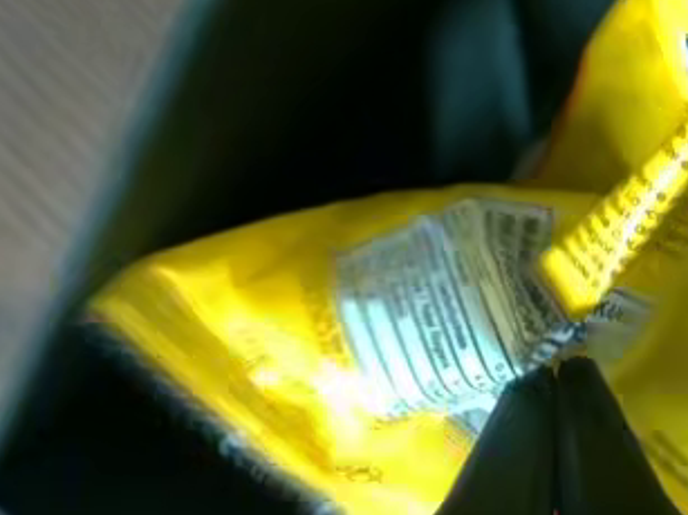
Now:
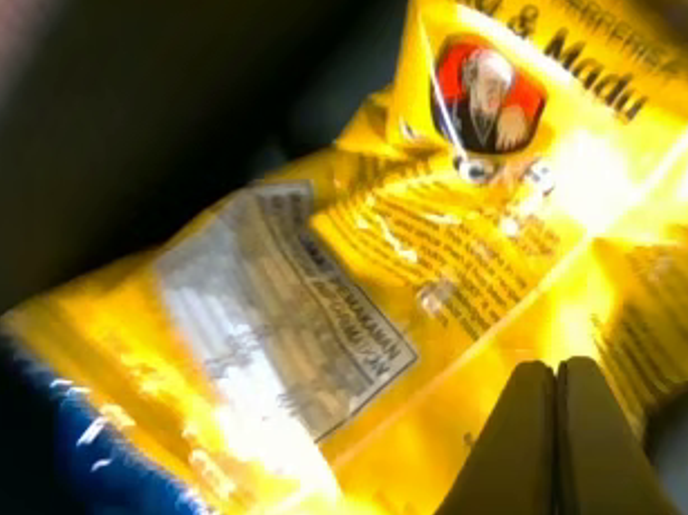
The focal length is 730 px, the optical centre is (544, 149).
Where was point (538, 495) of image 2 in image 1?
on the gripper
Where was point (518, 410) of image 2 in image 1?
on the gripper
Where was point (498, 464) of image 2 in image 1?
on the gripper
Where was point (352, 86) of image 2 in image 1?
out of view
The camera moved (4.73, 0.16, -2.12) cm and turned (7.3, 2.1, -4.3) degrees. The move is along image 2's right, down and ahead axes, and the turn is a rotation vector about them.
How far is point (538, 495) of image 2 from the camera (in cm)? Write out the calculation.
Match in image 1: it moves with the camera, so can't triangulate
Estimated depth ≈ 6.2 cm
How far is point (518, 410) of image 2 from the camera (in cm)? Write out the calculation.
Match in image 1: it moves with the camera, so can't triangulate
Estimated depth ≈ 7.7 cm
